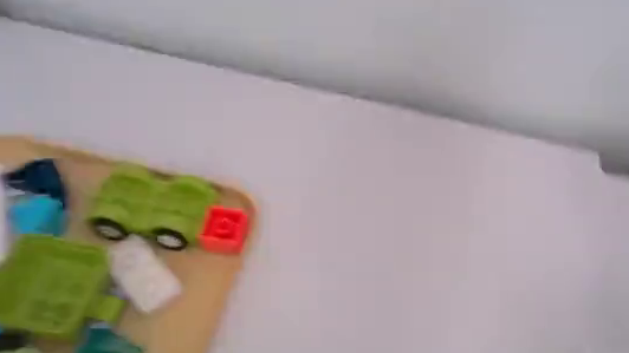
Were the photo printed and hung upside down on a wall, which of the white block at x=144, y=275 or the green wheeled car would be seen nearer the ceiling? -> the white block
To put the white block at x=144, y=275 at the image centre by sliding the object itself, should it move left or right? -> right
